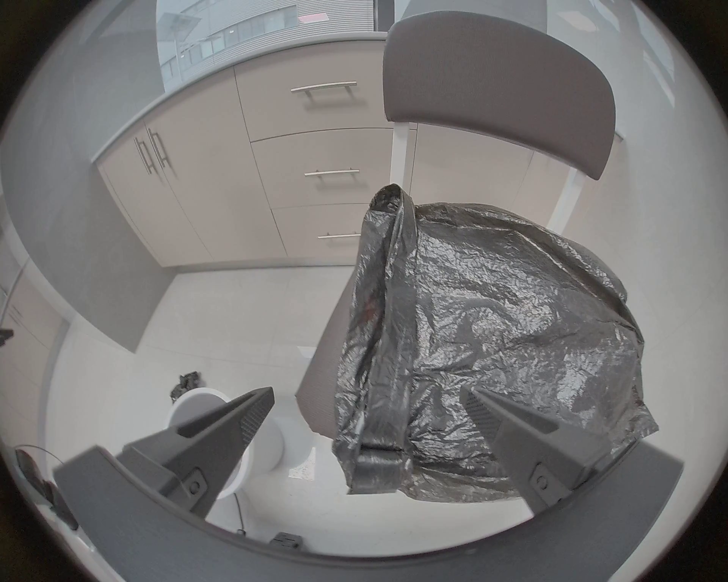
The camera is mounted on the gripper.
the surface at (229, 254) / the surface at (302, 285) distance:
346 millimetres
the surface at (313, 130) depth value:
406 millimetres
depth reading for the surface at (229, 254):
734 millimetres
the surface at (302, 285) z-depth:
817 millimetres
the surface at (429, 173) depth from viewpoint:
499 millimetres
